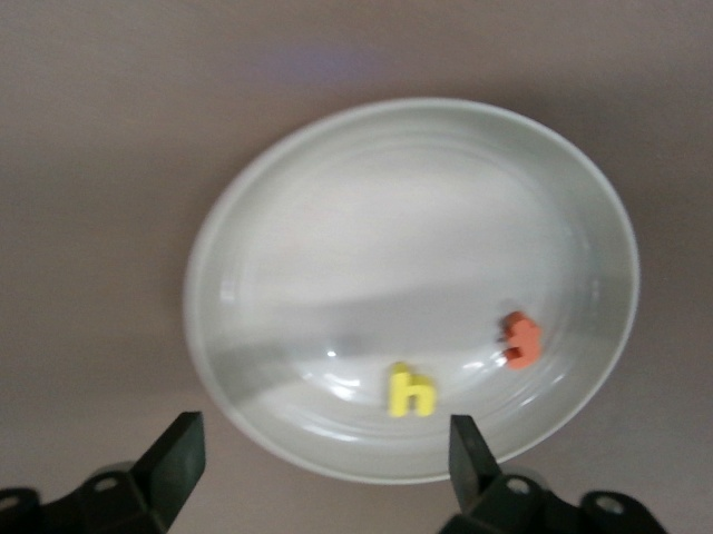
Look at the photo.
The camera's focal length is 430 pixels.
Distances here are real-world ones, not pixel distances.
How far does pixel (286, 96) sit from pixel (126, 52)? No need to be exact. Answer: Roughly 63 mm
Which one is closer to the lens, pixel (103, 147) or pixel (97, 478), in this image? Answer: Pixel (97, 478)
How far is pixel (126, 52) from where the picture was taken? No need to be exact. Answer: Roughly 164 mm
What's the depth to pixel (640, 141)? No need to be exact. Answer: Roughly 183 mm
